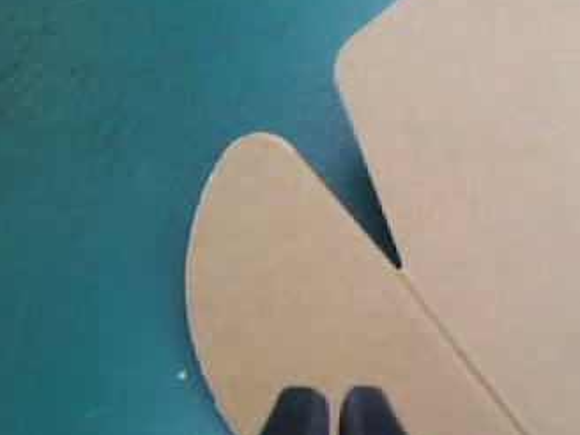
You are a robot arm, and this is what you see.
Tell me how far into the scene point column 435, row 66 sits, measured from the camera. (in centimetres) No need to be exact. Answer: roughly 38 centimetres
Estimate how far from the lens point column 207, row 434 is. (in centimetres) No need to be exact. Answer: roughly 38 centimetres
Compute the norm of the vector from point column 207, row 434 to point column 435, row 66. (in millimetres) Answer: roughly 188 millimetres
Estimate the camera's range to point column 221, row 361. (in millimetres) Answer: roughly 386 millimetres
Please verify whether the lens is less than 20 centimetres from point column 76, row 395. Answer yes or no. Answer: no
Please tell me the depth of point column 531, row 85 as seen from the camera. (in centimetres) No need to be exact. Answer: roughly 36 centimetres
